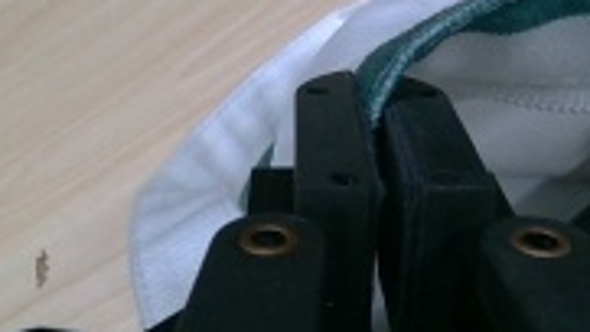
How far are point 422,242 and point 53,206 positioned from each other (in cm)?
25.7

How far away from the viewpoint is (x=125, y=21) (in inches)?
13.08

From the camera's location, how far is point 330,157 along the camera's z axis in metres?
0.09

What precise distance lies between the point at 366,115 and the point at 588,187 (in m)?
0.17

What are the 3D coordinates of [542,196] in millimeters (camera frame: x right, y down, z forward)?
(86, 11, 244)

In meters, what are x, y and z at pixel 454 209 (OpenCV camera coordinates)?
(0.019, 0.005, 0.082)

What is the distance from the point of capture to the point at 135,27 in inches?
12.97

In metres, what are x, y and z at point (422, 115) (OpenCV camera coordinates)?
(0.018, -0.007, 0.100)

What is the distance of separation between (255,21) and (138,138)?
0.240 ft

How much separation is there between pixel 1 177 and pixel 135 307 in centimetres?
9.2

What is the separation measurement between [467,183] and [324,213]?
1.7 centimetres

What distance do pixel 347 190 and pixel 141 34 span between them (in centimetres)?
26.3

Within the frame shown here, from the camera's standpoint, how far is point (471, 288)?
80mm

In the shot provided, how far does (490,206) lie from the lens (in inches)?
3.23

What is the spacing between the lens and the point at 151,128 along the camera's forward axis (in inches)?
12.23

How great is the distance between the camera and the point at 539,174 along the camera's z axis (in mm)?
245

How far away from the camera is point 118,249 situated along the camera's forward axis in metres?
0.30

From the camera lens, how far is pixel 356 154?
0.09 metres
